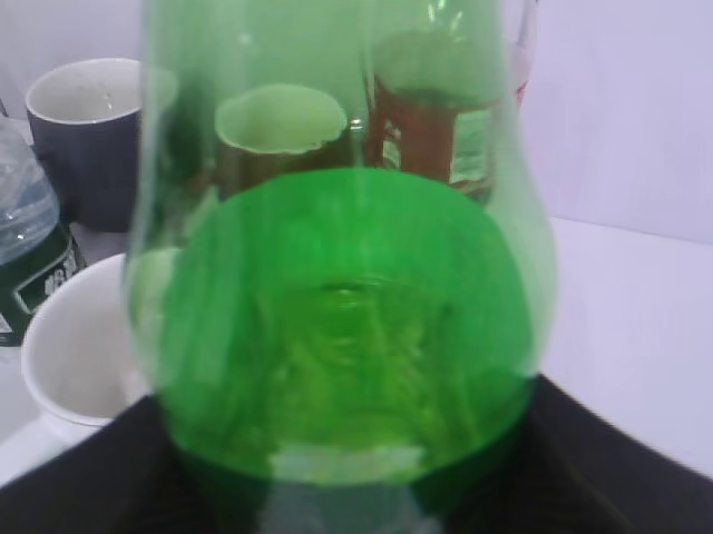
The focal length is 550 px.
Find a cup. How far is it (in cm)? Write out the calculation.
Location: (85, 105)
Edges: (83, 61), (83, 225)
Span in the image = 225 − 61 = 164 px
Actual span ≈ 11.0 cm
Depth = focal length × actual span ÷ span in the image = 550 × 11.0 ÷ 164 = 36.9 cm
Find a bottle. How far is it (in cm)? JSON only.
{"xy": [40, 256], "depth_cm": 27.6}
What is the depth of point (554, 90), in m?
0.326
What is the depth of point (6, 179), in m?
0.256
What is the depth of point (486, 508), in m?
0.091
